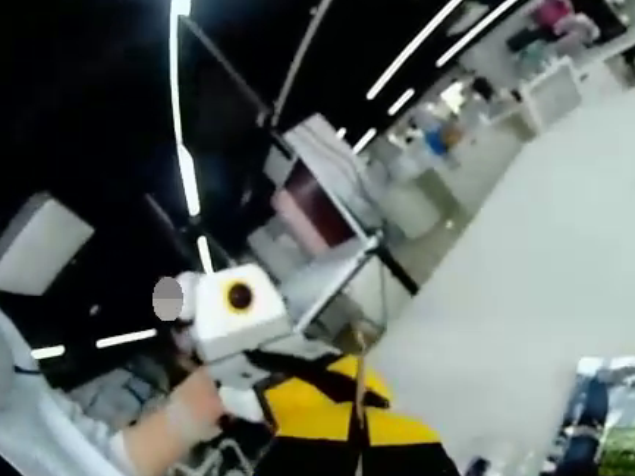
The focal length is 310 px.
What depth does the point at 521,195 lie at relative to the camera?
1.915 ft

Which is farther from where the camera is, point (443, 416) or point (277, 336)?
point (443, 416)

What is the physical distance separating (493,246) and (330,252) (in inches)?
16.79

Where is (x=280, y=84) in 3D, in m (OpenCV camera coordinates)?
(-0.539, -2.061, 3.805)

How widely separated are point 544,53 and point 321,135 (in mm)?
3355

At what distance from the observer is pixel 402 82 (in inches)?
160.53

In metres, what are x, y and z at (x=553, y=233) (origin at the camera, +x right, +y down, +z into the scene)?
(0.349, -0.014, 0.368)

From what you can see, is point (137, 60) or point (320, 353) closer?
point (320, 353)

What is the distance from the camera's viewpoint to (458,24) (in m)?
3.125

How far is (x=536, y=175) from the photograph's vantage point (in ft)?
1.978

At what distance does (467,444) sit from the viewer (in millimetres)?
208

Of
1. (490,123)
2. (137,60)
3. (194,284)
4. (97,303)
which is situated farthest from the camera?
(97,303)

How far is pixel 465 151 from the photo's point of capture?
2.537 meters

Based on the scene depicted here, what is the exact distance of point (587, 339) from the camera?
0.620 ft

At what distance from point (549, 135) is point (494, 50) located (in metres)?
3.397

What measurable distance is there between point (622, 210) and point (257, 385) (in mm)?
454

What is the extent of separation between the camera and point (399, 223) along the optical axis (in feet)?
12.765

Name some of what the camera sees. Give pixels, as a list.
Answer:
- flat green-and-black sachet (622,457)
